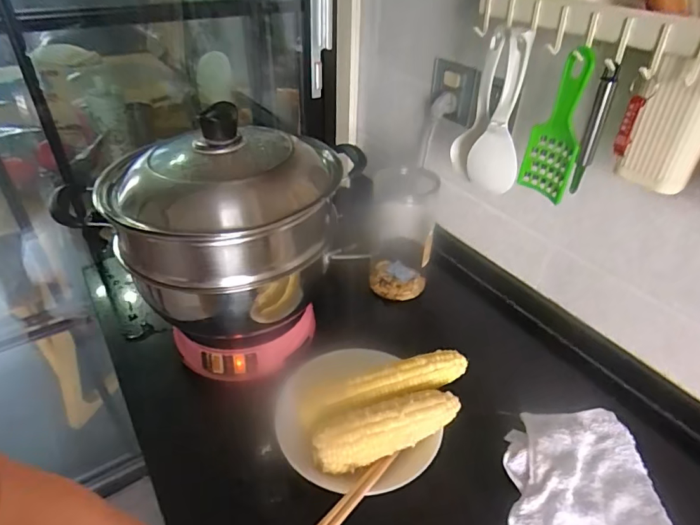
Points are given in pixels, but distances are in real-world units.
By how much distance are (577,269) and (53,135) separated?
0.90 metres

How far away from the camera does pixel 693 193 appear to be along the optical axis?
1.687 ft

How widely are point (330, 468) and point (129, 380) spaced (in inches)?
13.39

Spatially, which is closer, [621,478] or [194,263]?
[194,263]

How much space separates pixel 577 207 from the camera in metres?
0.64

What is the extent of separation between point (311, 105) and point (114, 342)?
23.86 inches

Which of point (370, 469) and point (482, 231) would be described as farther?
point (482, 231)

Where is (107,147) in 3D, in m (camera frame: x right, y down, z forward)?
(-0.580, -0.275, 1.112)

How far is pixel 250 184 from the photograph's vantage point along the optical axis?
49.0 centimetres

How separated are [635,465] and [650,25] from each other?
46.5 cm

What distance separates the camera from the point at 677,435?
0.60 m

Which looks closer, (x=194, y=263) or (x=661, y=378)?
(x=194, y=263)

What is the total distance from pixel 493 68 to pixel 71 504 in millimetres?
576

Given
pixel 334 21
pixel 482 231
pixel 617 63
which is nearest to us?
pixel 617 63

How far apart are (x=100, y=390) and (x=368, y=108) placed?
105.8 centimetres

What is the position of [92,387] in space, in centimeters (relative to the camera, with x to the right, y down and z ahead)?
(-72.5, 35.1, 130.7)

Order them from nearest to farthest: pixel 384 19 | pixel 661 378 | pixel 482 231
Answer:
pixel 661 378 → pixel 482 231 → pixel 384 19

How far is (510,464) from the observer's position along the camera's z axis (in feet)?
1.76

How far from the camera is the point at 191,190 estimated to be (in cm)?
46.9

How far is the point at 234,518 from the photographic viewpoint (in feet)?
1.76

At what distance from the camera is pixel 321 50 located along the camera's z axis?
94.1 centimetres

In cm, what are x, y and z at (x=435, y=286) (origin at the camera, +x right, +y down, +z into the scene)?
(15.3, 4.2, 83.0)

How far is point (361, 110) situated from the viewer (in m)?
0.97
